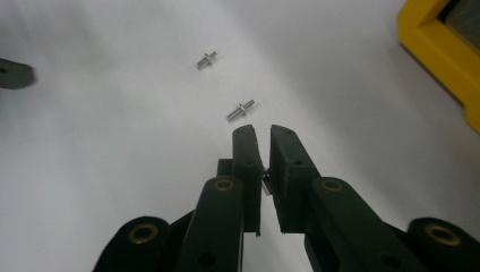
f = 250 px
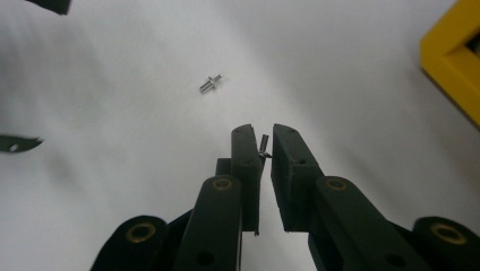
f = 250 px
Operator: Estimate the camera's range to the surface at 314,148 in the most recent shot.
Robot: 15.2 cm.
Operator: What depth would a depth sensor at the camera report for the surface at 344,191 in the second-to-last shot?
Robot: 7.0 cm.
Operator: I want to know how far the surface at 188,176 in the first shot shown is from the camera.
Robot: 16.0 cm.
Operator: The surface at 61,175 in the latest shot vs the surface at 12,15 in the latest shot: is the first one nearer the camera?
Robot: Yes.
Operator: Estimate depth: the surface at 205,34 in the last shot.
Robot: 18.5 cm.
